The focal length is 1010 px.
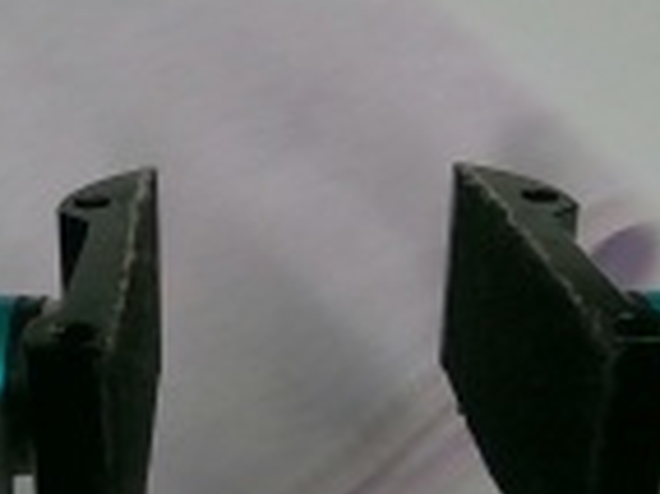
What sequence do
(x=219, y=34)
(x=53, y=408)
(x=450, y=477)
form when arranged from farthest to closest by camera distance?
(x=219, y=34), (x=450, y=477), (x=53, y=408)

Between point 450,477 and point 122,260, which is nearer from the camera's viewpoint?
point 122,260

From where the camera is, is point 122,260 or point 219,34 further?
point 219,34

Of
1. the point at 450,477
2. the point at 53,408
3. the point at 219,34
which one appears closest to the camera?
the point at 53,408

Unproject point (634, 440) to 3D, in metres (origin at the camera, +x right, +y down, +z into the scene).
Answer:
(0.022, 0.014, 0.076)

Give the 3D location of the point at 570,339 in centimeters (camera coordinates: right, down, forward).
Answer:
(1.8, 0.7, 8.0)

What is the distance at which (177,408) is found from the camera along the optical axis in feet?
0.535

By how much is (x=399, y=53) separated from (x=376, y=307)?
54 mm

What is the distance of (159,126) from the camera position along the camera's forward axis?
0.622 feet

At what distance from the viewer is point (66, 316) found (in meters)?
0.076

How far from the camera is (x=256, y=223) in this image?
0.587ft

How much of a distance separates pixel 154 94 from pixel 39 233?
0.119ft

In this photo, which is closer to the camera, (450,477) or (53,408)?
(53,408)

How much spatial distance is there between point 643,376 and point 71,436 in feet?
0.136

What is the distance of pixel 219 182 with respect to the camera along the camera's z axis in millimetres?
183

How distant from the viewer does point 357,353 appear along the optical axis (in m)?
0.167

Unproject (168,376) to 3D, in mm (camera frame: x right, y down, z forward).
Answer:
(-27, 21, 166)

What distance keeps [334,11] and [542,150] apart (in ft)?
0.165

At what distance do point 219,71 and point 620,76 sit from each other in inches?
2.96

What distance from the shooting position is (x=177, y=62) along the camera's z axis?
0.646ft

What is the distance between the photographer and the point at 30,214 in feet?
0.592

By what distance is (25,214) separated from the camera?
18.1cm

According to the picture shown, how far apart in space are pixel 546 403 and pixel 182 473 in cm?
8.7
